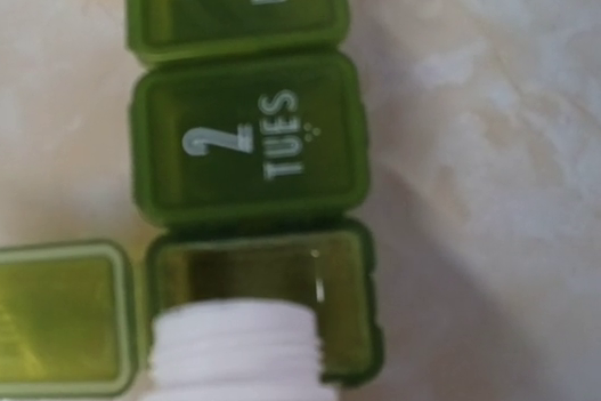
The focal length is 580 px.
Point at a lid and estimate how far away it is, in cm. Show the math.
Location: (29, 321)
Edges: (28, 246), (35, 397)
Apparent size = √((35 - 28)² + (397 - 246)²) = 151 px
True size ≈ 2.9 cm
Distance from the camera = focal length · true size / apparent size = 580 · 2.9 / 151 = 11.1 cm
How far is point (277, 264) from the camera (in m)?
0.097
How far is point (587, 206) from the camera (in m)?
0.114
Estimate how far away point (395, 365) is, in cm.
11.5
